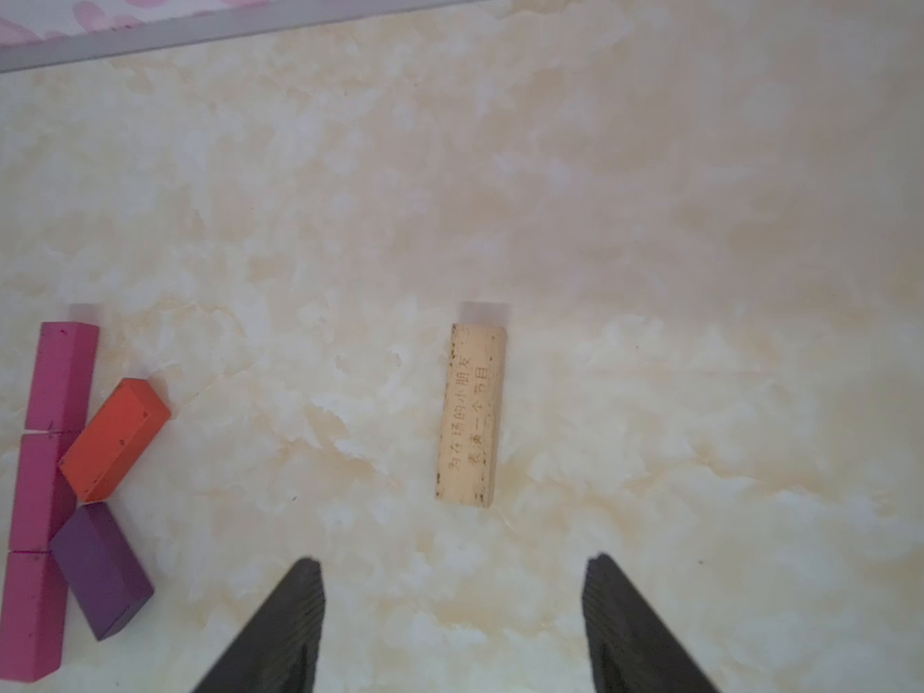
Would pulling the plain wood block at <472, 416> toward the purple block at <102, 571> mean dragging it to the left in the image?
yes
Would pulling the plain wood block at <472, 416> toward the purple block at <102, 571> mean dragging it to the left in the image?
yes
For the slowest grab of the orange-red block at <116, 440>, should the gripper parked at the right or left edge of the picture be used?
right
